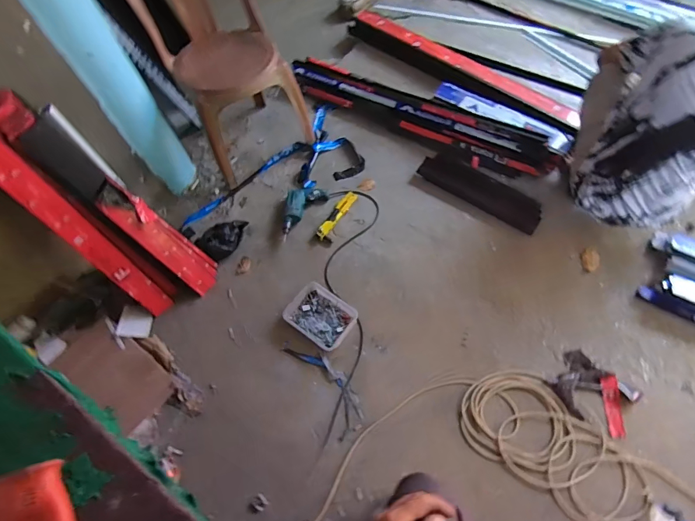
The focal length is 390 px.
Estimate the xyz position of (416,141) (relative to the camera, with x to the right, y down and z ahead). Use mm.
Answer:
(310, -526, 1723)

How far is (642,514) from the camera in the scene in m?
1.05

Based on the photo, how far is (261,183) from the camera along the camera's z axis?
1.70 m

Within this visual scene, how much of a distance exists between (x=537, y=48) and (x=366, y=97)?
3.191 ft

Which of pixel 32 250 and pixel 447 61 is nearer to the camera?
pixel 32 250

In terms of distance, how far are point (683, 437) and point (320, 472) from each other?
43.62 inches

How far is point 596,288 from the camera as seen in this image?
138.5cm

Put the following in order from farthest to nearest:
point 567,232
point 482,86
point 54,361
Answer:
point 482,86 > point 567,232 > point 54,361

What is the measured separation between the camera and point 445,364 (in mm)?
1309

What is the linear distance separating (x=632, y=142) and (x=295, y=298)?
3.929 ft

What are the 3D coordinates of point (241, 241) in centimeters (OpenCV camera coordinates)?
(-41.1, -7.4, 155.8)

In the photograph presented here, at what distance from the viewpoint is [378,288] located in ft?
4.71

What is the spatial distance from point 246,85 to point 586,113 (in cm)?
124.0

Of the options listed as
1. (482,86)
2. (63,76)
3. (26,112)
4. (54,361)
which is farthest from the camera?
(482,86)

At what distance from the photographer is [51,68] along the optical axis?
112.7 centimetres

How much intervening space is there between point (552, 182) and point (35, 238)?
1959mm

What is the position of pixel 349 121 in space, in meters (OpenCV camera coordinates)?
(0.015, -0.656, 1.855)

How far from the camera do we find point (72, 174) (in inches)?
43.15

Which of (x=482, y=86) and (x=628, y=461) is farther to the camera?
(x=482, y=86)

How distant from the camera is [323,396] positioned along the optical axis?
50.36 inches

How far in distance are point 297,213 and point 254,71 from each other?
526 millimetres

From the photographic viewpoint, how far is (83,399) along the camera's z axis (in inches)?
28.20
